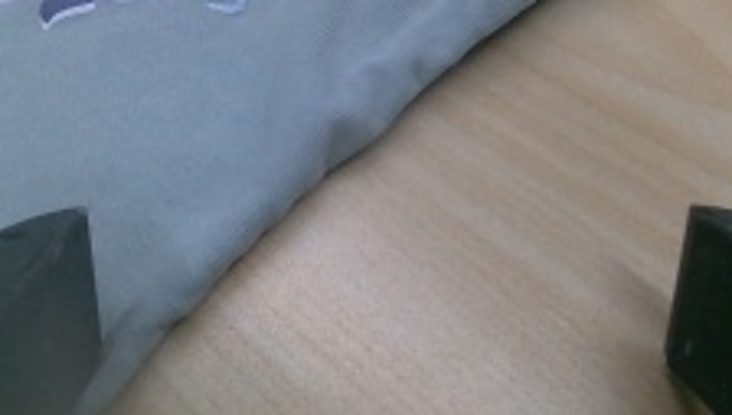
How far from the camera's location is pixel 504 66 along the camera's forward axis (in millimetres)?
128

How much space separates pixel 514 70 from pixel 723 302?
6.0 centimetres

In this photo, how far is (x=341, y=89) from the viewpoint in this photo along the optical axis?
0.380ft

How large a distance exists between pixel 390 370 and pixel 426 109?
0.046 m

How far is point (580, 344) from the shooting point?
4.10 inches

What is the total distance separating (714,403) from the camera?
0.089 metres

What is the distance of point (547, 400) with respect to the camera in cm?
10.0

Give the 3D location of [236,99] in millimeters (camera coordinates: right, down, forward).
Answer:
(-22, -18, 120)

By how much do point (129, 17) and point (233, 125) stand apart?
0.106 feet

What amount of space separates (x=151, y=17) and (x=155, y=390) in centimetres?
6.8

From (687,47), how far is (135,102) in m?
0.099

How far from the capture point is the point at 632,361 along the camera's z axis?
0.103 meters

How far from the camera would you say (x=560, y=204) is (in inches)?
4.52

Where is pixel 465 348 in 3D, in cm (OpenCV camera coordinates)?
(1.4, 2.0, 10.3)

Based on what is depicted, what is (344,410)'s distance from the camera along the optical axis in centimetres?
9.8

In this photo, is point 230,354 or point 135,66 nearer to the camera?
point 230,354

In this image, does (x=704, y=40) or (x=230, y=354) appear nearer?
(x=230, y=354)

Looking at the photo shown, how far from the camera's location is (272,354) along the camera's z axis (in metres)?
0.101

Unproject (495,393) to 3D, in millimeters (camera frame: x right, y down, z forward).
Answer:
(18, 26, 100)

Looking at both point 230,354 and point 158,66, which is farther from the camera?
point 158,66

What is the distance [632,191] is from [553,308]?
0.083 ft
